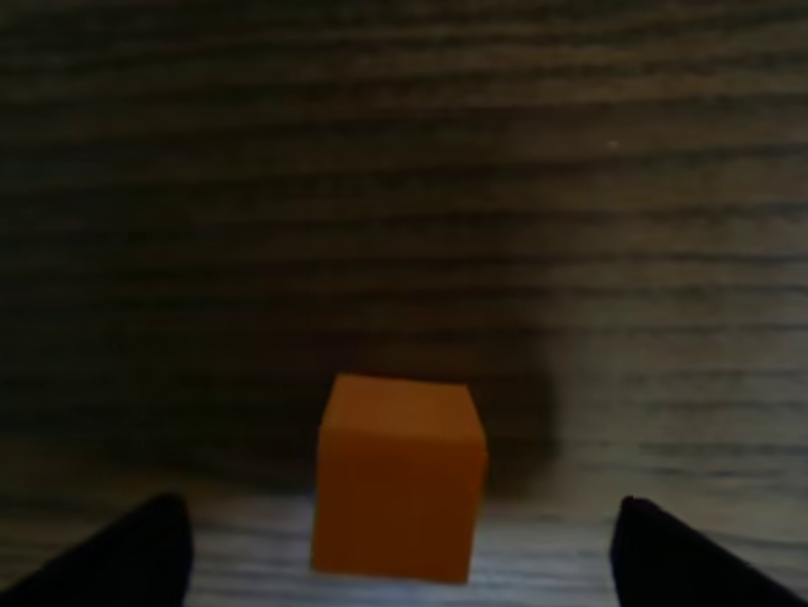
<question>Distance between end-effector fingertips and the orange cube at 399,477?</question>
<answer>0.016 m</answer>
